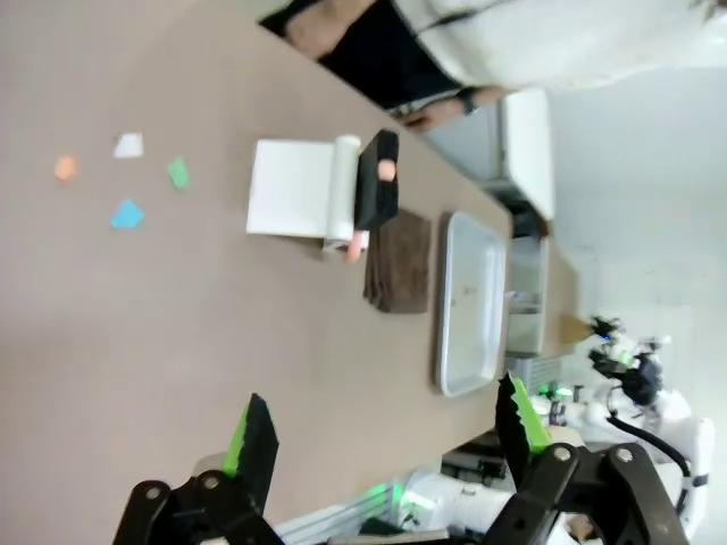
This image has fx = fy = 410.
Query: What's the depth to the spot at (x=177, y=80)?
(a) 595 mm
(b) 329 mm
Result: (b)
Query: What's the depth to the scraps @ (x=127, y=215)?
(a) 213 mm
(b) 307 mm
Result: (b)
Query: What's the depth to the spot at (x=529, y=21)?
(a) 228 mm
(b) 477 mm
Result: (b)
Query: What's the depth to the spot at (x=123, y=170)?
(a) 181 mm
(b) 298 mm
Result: (b)
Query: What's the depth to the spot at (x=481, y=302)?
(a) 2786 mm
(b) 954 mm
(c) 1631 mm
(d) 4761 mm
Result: (b)
